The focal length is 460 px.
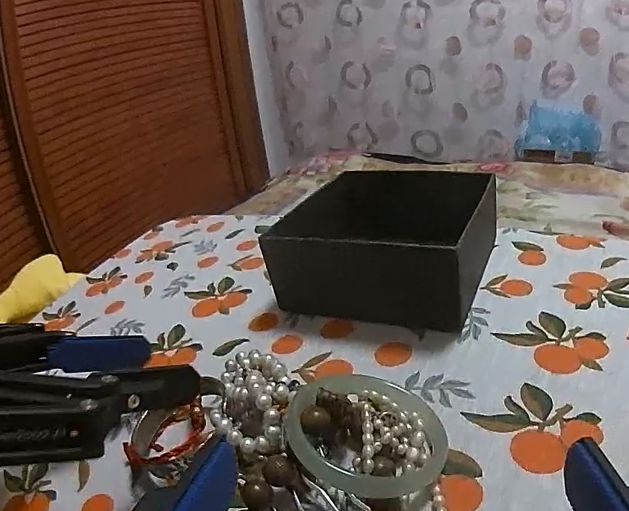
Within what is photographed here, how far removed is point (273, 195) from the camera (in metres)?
1.377

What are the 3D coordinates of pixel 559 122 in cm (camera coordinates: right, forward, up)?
(105.0, 178.2, 63.2)

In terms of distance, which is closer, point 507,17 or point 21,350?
point 21,350

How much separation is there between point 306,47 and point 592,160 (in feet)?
4.808

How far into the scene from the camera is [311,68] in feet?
7.355

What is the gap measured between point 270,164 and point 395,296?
237.1cm

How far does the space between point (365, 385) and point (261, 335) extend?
0.348 feet

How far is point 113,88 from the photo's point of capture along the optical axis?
1026 mm

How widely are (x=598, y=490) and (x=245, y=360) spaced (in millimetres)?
204

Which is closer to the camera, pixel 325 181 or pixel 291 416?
pixel 291 416

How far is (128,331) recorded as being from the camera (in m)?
0.342

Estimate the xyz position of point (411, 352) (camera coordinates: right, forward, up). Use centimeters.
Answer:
(5.4, 25.0, -5.4)

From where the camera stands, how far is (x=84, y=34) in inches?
35.88

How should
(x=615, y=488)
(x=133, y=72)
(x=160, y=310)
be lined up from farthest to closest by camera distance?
(x=133, y=72), (x=160, y=310), (x=615, y=488)

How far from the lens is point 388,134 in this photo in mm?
2228

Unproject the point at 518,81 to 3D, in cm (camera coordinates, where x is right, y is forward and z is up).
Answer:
(87.5, 184.2, 82.1)

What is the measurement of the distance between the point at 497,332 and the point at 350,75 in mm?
2142

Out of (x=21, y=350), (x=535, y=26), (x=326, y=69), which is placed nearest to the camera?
(x=21, y=350)

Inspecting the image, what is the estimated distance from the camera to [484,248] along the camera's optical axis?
0.301 m

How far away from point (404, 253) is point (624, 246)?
0.196 m

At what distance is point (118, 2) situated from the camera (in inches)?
38.49

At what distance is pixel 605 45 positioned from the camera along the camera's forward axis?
157.1 centimetres
